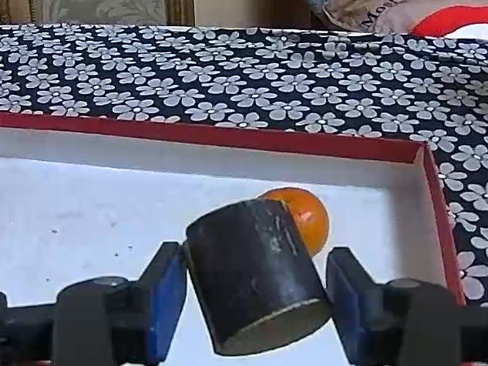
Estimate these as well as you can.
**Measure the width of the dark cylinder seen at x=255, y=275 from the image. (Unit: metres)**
Approx. 0.028 metres

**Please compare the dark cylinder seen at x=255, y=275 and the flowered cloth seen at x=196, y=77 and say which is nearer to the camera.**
The dark cylinder

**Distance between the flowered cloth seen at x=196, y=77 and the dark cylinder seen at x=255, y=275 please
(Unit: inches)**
Approx. 16.8 inches

